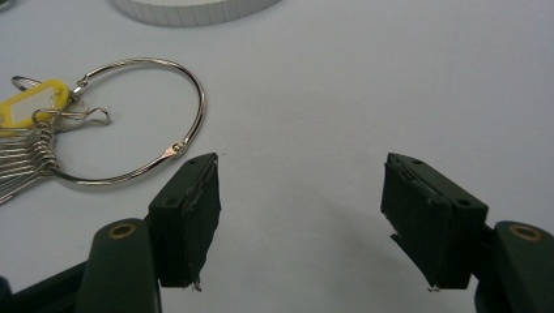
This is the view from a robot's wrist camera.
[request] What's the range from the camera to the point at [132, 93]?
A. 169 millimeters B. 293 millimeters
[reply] A. 169 millimeters
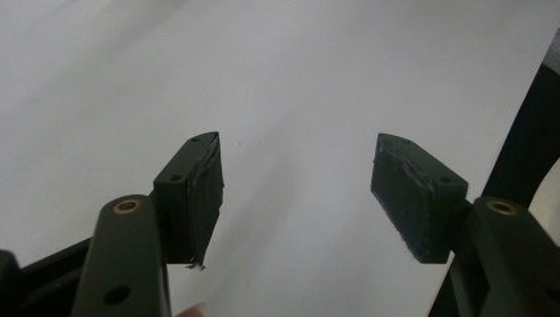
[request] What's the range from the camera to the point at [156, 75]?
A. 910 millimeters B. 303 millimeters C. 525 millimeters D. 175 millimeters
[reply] D. 175 millimeters
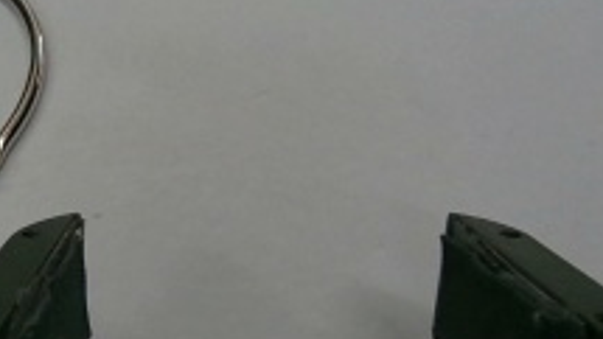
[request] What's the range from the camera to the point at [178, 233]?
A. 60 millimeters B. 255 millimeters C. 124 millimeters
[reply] C. 124 millimeters
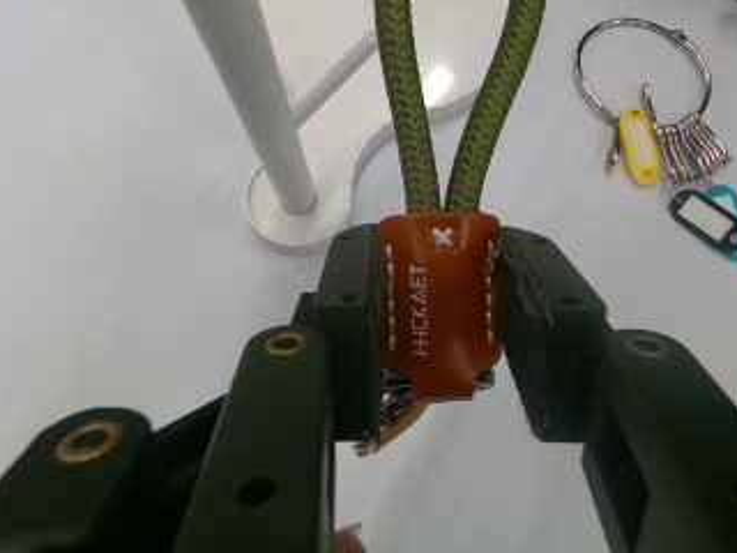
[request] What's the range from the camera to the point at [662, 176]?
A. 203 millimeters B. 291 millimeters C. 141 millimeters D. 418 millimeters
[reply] B. 291 millimeters
